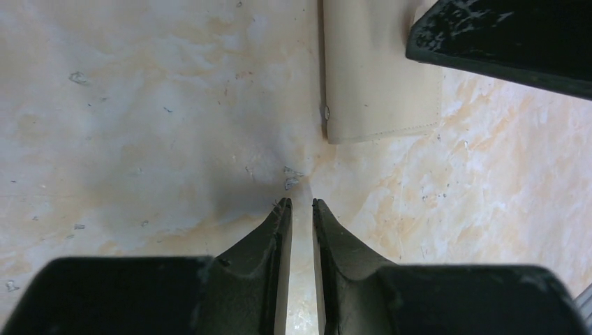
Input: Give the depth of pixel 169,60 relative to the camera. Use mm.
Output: 119mm.
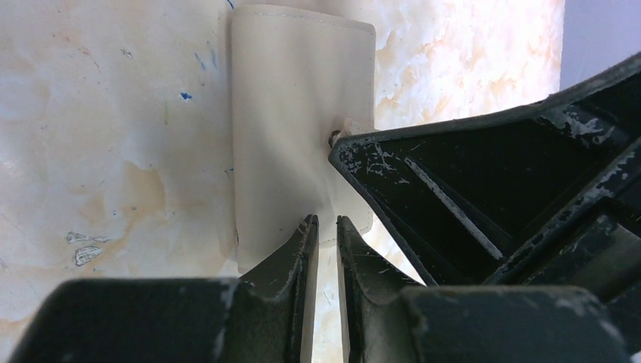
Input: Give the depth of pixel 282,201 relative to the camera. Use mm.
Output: 142mm.
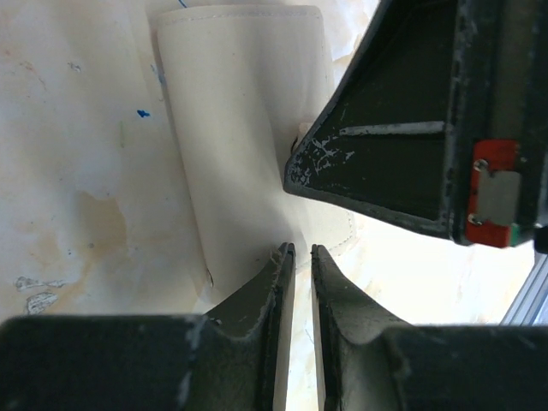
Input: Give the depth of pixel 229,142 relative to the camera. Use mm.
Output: 128mm.
